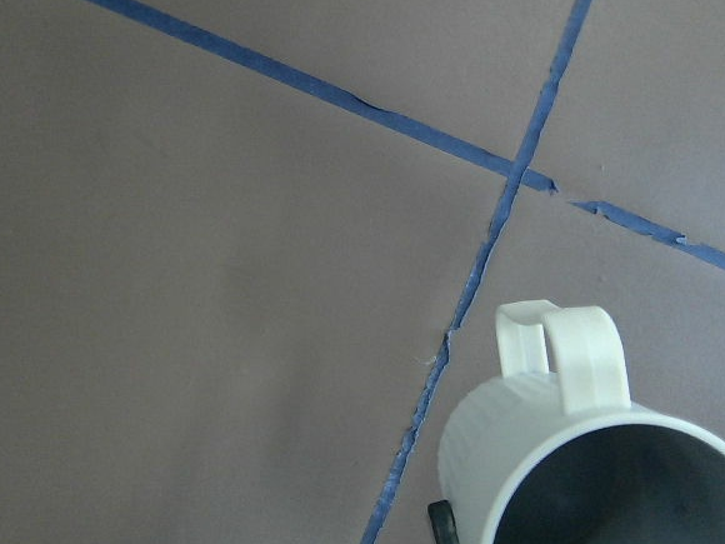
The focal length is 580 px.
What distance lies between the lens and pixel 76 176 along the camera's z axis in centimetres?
31.9

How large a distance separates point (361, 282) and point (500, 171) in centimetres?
10.8

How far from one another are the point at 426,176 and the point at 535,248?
83mm

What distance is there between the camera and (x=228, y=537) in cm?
35.7

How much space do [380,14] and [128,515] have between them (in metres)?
0.33

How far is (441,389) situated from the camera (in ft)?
1.21

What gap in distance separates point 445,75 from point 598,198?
0.407 ft

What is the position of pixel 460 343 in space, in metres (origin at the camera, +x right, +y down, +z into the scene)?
(0.062, 0.045, 0.367)

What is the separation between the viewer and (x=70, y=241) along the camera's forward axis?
0.32 metres

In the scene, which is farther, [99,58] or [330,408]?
[330,408]

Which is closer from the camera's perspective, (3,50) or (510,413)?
(510,413)

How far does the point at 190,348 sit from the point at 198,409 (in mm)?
38

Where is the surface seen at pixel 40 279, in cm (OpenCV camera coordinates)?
(-18.1, 0.4, 32.3)

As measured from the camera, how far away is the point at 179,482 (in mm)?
348

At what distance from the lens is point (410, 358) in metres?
0.36

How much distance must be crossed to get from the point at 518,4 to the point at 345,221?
0.539 ft

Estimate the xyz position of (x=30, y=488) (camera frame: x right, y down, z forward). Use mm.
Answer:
(-194, 127, 334)

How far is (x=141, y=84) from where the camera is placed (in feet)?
1.05

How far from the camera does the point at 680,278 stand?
15.26 inches

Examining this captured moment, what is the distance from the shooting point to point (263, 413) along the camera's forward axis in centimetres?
35.2

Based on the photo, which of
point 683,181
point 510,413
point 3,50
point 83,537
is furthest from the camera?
point 683,181

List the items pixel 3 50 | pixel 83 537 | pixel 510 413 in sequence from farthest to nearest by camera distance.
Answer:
1. pixel 83 537
2. pixel 3 50
3. pixel 510 413

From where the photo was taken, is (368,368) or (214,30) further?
(368,368)
